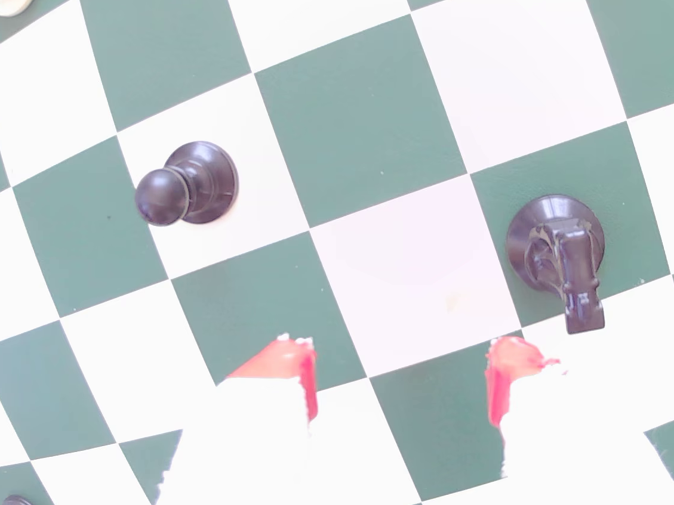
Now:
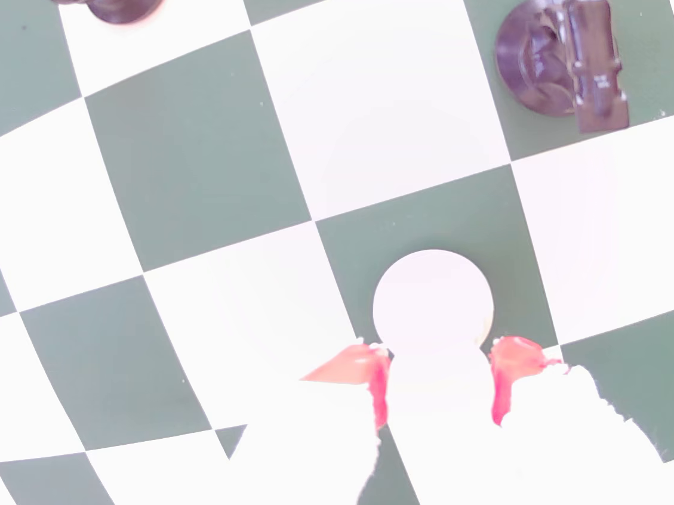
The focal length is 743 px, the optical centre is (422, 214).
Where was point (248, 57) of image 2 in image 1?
[308, 253]
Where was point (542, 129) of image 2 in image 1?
[545, 301]
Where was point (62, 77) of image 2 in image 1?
[146, 261]
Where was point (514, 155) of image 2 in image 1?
[524, 323]
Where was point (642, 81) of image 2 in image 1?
[623, 259]
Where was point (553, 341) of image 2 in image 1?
hidden
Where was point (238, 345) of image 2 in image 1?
[310, 469]
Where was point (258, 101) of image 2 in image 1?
[319, 287]
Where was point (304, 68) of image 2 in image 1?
[355, 262]
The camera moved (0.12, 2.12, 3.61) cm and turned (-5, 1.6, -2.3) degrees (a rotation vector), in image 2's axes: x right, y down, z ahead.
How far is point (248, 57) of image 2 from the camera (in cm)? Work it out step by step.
Match in image 1: (308, 253)
Lens distortion: too large to triangulate
Estimated depth ≈ 12.6 cm
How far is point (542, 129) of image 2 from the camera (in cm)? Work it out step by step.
Match in image 1: (545, 301)
Lens distortion: small
With the camera's turn undone = (545, 301) rotated by (5, -1.6, 2.3) degrees = (521, 240)
Parallax in y = 240 − 129 = 111 px
Pixels from centre = 240 − 214 = 26 px
Depth = (focal length × move down − pixels from centre × move ahead) / parallax = (743 × 2.12 − 26 × 3.61) / 111 = (1575.16 − 93.86) / 111 = 1481.3 / 111 = 13.3 cm
